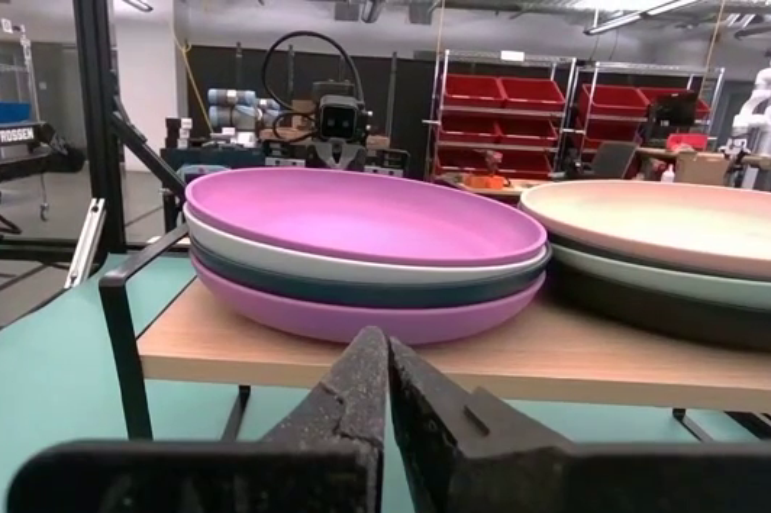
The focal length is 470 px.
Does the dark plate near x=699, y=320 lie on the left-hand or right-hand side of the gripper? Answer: Relative to the end effector, the dark plate near x=699, y=320 falls on the right.
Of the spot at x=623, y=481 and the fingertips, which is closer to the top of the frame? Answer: The fingertips are closer to the top edge than the spot at x=623, y=481.
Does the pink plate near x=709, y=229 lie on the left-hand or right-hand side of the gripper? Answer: Relative to the end effector, the pink plate near x=709, y=229 falls on the right.
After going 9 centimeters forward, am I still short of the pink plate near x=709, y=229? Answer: yes
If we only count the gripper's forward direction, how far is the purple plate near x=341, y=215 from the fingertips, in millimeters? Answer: Ignoring sideways offset, the purple plate near x=341, y=215 is ahead of the fingertips along the approach axis by 212 millimeters.
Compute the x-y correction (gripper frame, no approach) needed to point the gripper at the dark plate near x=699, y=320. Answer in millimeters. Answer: To center the dark plate near x=699, y=320 on the tool axis, the gripper moves 155 millimeters right and 42 millimeters down.
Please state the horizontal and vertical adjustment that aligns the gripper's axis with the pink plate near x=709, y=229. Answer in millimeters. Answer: To center the pink plate near x=709, y=229 on the tool axis, the gripper moves 240 millimeters right and 32 millimeters down.
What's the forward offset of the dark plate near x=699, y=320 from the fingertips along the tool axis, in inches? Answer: To be level with the dark plate near x=699, y=320, the gripper must still advance 3.6 inches.
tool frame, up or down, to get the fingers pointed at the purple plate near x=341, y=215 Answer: To aim directly at the purple plate near x=341, y=215, the end effector must shift, in its own frame, down.
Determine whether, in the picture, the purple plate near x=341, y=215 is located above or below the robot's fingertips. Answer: The purple plate near x=341, y=215 appears above the robot's fingertips in the picture.
